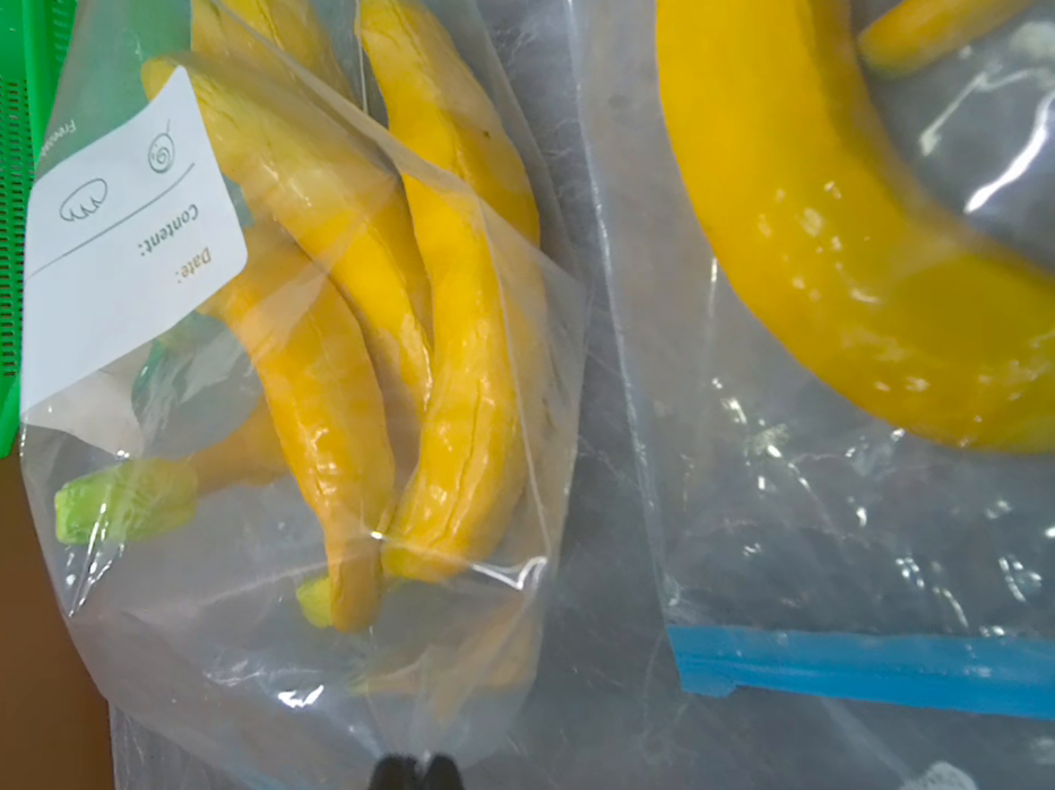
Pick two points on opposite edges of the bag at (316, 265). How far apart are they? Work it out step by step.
Physical size: about 14.9 cm
Edges: (27, 257), (563, 272)
Size in the image = sqrt((563 - 27)^2 + (272 - 257)^2) = 536 px
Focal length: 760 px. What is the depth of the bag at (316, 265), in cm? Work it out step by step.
Depth = focal length * physical size / size in the image = 760 * 14.9 / 536 = 21.1 cm
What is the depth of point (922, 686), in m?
0.141
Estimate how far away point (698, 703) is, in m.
0.183
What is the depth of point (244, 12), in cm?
23.5
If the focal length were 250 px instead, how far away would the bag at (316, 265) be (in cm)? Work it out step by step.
Depth = focal length * physical size / size in the image = 250 * 14.9 / 536 = 6.9 cm
